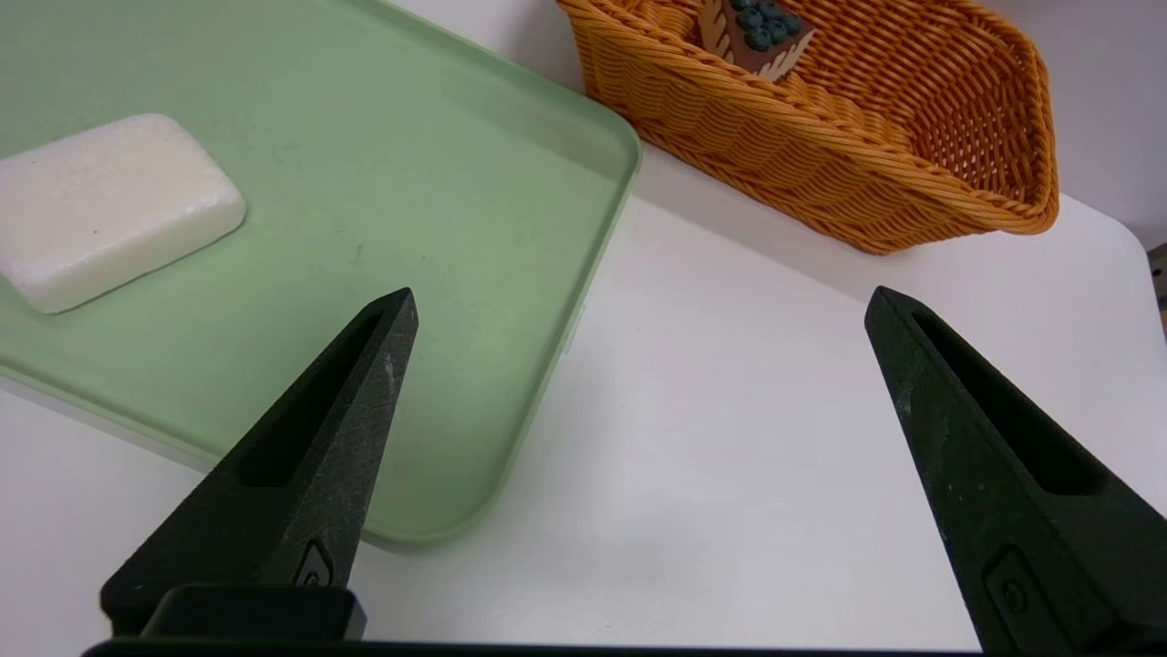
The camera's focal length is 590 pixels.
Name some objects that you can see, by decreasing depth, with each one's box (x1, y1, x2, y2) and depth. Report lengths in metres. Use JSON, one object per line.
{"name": "brown wicker basket", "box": [558, 0, 1059, 254], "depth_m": 0.429}
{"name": "green tray", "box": [0, 0, 640, 543], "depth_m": 0.312}
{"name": "white soap bar", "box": [0, 114, 245, 313], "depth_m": 0.229}

